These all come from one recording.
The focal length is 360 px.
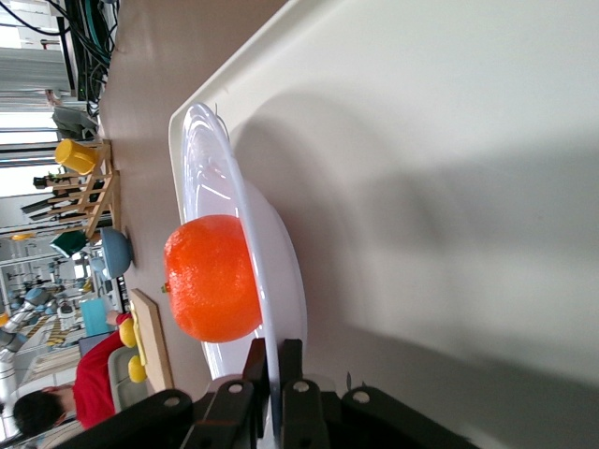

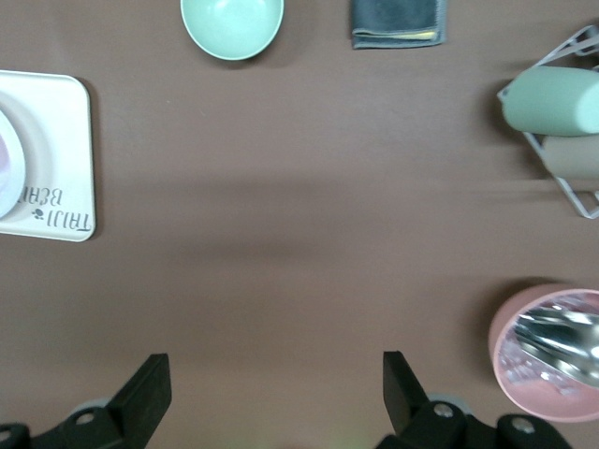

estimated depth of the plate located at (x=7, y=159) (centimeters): 59.7
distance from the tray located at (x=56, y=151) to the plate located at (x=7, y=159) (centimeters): 9.0
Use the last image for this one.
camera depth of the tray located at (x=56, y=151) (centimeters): 58.5
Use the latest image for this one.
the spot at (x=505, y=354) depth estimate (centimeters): 54.0
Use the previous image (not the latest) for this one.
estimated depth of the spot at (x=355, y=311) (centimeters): 17.6
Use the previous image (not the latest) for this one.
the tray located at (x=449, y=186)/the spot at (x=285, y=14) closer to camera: tray located at (x=449, y=186)
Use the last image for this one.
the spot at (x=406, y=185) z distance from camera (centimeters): 54.3
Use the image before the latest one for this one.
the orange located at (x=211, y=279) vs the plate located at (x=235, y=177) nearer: plate
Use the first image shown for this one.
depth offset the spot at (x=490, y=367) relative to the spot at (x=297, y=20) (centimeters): -4.8
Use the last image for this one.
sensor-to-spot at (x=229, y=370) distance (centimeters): 64.8
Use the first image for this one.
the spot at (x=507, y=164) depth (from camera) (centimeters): 10.4
